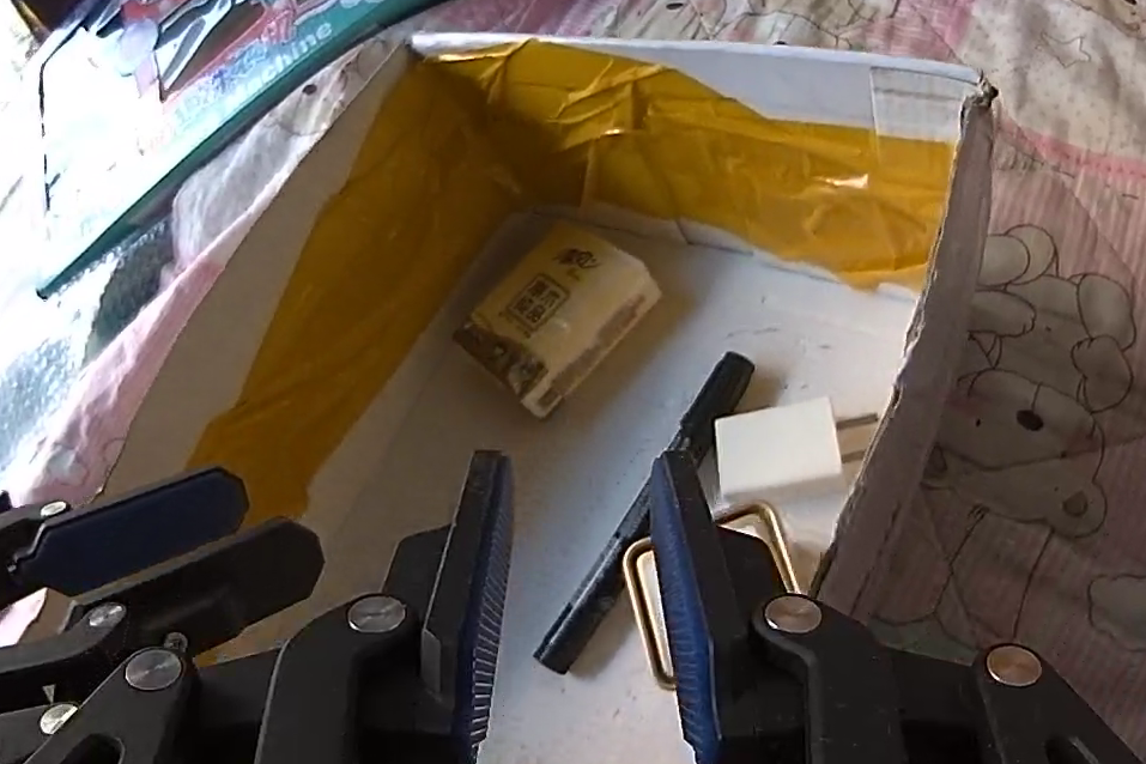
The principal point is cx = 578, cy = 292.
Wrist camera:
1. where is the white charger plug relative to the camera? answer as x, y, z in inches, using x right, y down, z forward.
(2.8, 2.2, 9.4)
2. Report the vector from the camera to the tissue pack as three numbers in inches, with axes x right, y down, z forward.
(-0.2, 0.5, 11.8)
